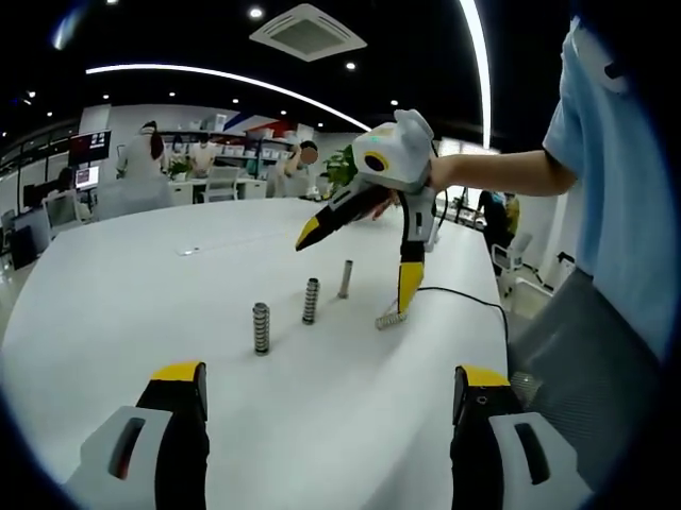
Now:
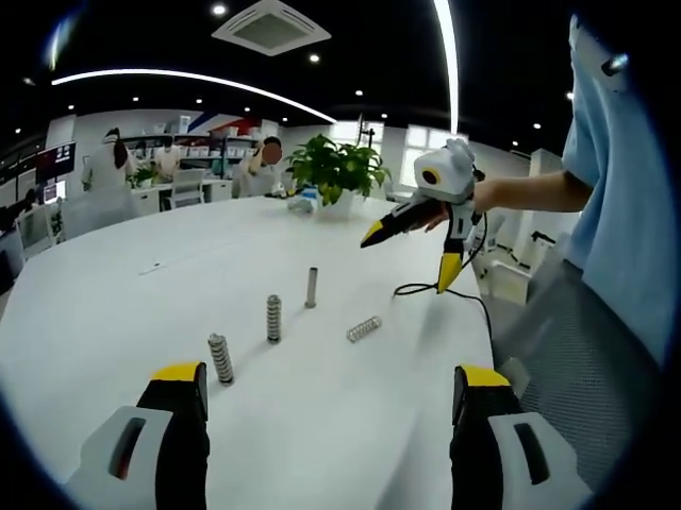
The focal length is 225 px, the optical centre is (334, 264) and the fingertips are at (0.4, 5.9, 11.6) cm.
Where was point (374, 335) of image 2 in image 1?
[400, 327]
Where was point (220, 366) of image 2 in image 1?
[259, 335]
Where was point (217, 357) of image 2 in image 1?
[258, 325]
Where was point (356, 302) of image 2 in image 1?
[386, 297]
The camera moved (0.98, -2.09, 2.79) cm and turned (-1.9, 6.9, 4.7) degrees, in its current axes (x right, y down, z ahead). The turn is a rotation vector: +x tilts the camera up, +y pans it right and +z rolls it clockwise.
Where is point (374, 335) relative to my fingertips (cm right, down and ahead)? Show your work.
In image 1: (400, 327)
Lens distortion: small
With the camera's turn undone = (400, 327) rotated by (1.9, -6.9, -4.7) degrees = (375, 313)
Disparity in y = 313 - 335 = -22 px
Pixels from centre = 313 - 264 = 49 px
Depth = (focal length · move down - pixels from centre · move ahead) / disparity = (225 · (-2.09) - 49 · 2.79) / (-22) = (-470.25 - 136.71) / (-22) = -606.96 / (-22) = 27.6 cm
Right of the camera ≈ 5.1 cm
Down from the camera ≈ 9.2 cm
From the fingertips = (right, down, depth) - fingertips = (5.1, 9.2, 27.6) - (0.4, 5.9, 11.6) = (4.7, 3.3, 16.0) cm
Between the fingers? no
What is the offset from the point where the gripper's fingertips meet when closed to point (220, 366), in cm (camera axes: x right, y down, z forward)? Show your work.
In image 1: (259, 335)
Lens distortion: too large to triangulate
Estimated depth ≈ 16.2 cm
Right of the camera ≈ -9.8 cm
Down from the camera ≈ 8.8 cm
From the fingertips = (right, down, depth) - fingertips = (-9.8, 8.8, 16.2) - (0.4, 5.9, 11.6) = (-10.2, 2.9, 4.6) cm
Between the fingers? no
